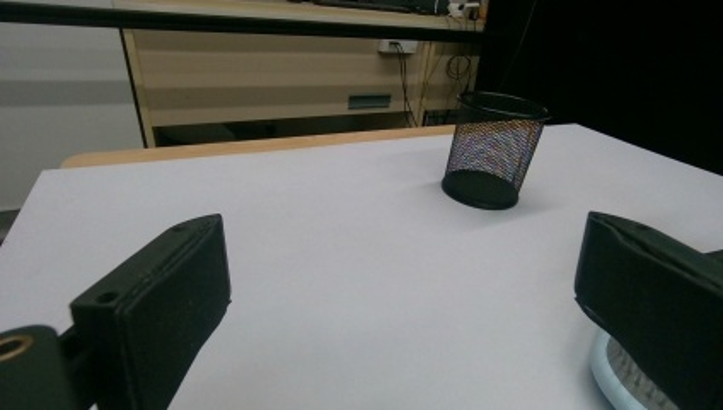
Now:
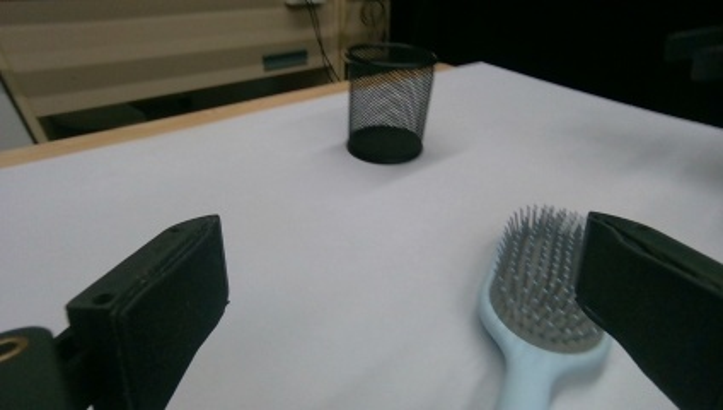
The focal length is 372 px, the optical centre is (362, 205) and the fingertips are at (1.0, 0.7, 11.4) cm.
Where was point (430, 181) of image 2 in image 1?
[525, 232]
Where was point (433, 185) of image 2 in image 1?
[529, 236]
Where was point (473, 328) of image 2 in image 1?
[579, 387]
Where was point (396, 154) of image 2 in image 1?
[492, 200]
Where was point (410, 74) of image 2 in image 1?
[518, 125]
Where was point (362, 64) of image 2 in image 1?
[475, 109]
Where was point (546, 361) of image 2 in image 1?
out of view
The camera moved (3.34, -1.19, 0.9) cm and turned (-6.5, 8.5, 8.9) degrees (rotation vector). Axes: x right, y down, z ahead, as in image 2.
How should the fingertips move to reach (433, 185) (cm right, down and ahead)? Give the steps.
Same point in image 1: (529, 236)
Lens distortion: small
With the camera's turn undone = (529, 236) rotated by (6.5, -8.5, -8.9) degrees = (466, 173)
Disparity in x = 466 - 433 = 33 px
Pixels from centre = 466 - 362 = 104 px
Depth = (focal length * move right - pixels from centre * move ahead) / disparity = (372 * 3.34 - 104 * 0.9) / 33 = (1242.48 - 93.6) / 33 = 1148.88 / 33 = 34.8 cm
Right of the camera = (x - centre x) * depth / focal length = (433 - 362) * 34.8 / 372 = 6.6 cm
Down from the camera = (y - centre y) * depth / focal length = (185 - 205) * 34.8 / 372 = -1.9 cm
Offset = (right, down, depth) - fingertips = (6.6, -1.9, 34.8) - (1.0, 0.7, 11.4) = (5.6, -2.6, 23.4) cm
Would the fingertips close on that exact spot? no
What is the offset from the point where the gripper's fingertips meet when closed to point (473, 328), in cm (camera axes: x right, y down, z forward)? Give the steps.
Same point in image 1: (579, 387)
Lens distortion: small
With the camera's turn undone = (579, 387) rotated by (6.5, -8.5, -8.9) degrees = (523, 299)
Disparity in x = 523 - 473 = 50 px
Pixels from centre = 523 - 362 = 161 px
Depth = (focal length * move right - pixels from centre * move ahead) / disparity = (372 * 3.34 - 161 * 0.9) / 50 = (1242.48 - 144.9) / 50 = 1097.58 / 50 = 22.0 cm
Right of the camera = (x - centre x) * depth / focal length = (473 - 362) * 22.0 / 372 = 6.6 cm
Down from the camera = (y - centre y) * depth / focal length = (328 - 205) * 22.0 / 372 = 7.3 cm
Offset = (right, down, depth) - fingertips = (6.6, 7.3, 22.0) - (1.0, 0.7, 11.4) = (5.6, 6.6, 10.6) cm
Would the fingertips close on that exact spot? no
